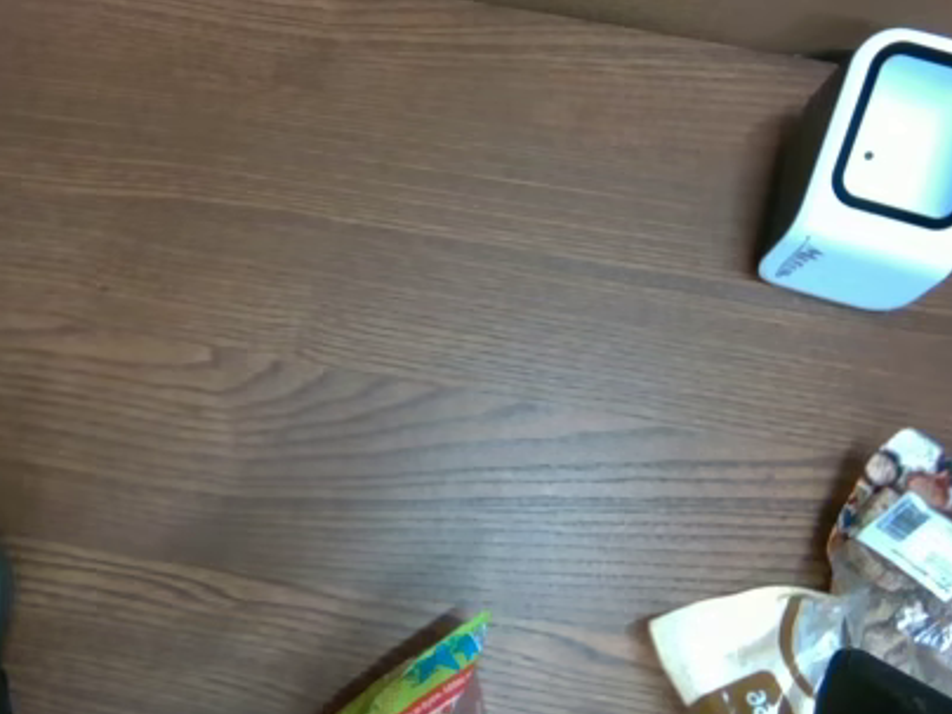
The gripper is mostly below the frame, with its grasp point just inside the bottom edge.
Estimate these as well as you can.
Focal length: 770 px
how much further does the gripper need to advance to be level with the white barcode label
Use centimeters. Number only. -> 25
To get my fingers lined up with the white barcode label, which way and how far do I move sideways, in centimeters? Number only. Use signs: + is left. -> -26
